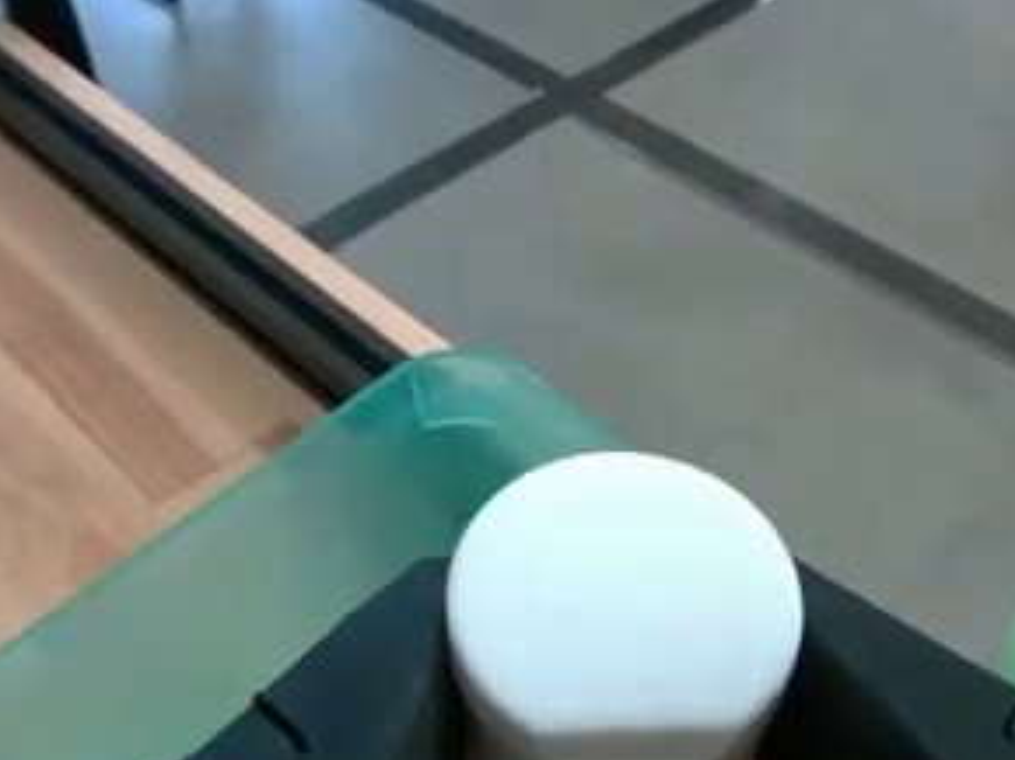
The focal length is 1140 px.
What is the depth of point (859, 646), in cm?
8.5
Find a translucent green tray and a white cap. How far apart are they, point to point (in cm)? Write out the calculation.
Translucent green tray: at (71, 716), depth ~ 21.0 cm
White cap: at (621, 576), depth ~ 8.8 cm
Difference across the image ~ 10.0 cm
Depth difference = 21.0 - 8.8 = 12.2 cm
Distance = sqrt(difference across the image**2 + depth difference**2) = sqrt(10.0**2 + 12.2**2) = 15.8 cm
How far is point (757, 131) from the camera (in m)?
1.863
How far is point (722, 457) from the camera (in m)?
1.420
